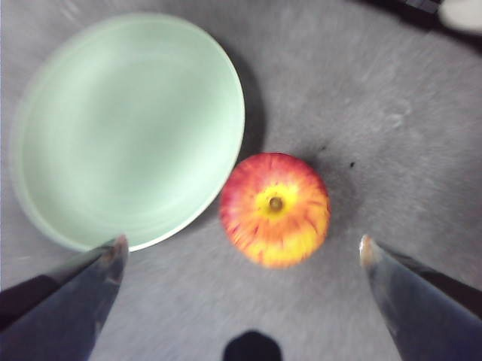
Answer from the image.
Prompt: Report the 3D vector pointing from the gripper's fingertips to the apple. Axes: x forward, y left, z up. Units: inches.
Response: (2.4, -0.6, 0.5)

